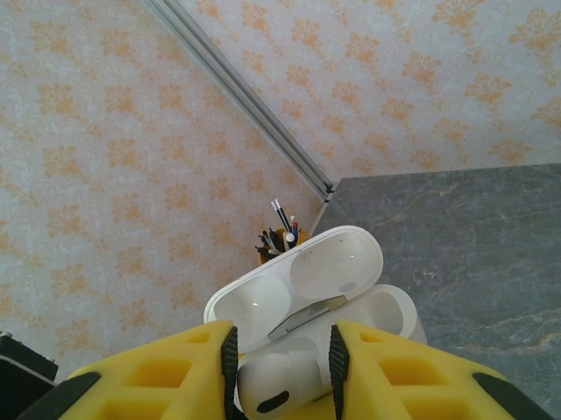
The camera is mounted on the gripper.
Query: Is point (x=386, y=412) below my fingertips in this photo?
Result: yes
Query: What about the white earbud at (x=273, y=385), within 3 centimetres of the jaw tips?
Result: yes
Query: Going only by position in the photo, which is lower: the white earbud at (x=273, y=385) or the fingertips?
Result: the white earbud at (x=273, y=385)
